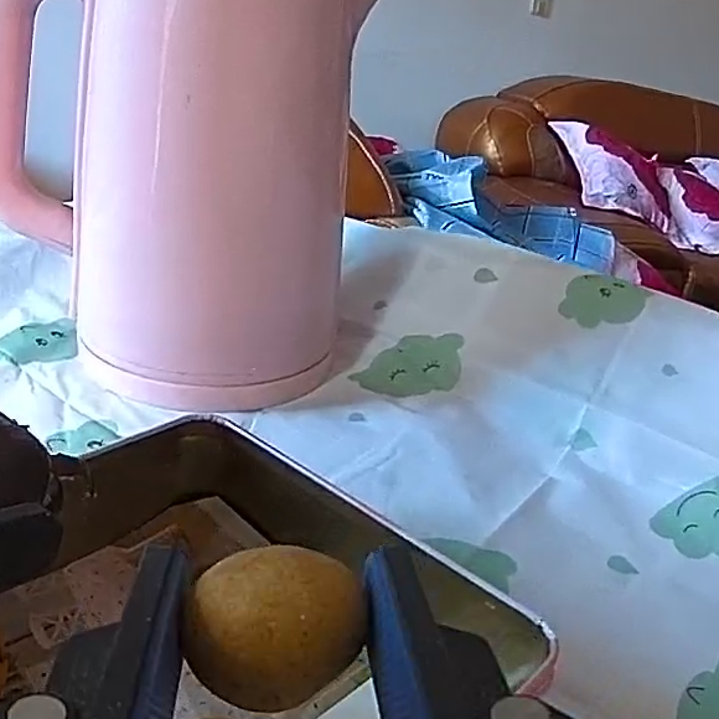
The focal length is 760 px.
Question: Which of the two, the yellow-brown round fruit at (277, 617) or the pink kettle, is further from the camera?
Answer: It's the pink kettle.

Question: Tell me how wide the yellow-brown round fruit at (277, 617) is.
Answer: 1.1 inches wide.

